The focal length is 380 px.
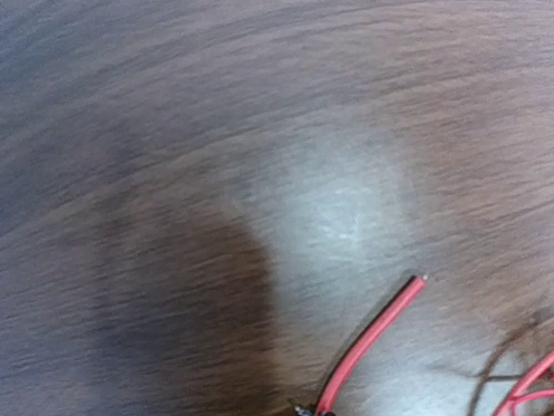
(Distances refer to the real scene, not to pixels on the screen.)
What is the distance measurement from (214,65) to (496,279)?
0.347 ft

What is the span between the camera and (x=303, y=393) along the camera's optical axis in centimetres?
9.3

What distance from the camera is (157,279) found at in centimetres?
9.7

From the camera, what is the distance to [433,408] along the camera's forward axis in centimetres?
9.2

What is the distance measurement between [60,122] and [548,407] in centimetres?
18.7

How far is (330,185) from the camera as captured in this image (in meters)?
0.10

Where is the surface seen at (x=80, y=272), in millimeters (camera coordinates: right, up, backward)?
(-57, -18, -97)

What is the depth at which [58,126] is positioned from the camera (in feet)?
0.34

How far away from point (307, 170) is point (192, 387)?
68 millimetres

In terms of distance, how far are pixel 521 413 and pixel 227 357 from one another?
96 millimetres

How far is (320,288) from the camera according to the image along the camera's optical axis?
0.10m

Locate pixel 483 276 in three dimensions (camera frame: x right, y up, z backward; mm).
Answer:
(61, -19, -97)

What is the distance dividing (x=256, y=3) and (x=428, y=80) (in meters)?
0.06

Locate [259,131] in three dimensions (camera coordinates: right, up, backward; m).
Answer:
(-0.005, 0.021, -0.103)

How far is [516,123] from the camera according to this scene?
10.4 centimetres

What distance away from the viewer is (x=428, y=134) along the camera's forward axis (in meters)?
0.10

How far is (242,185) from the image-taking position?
0.10 meters

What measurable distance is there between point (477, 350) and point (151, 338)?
0.310ft
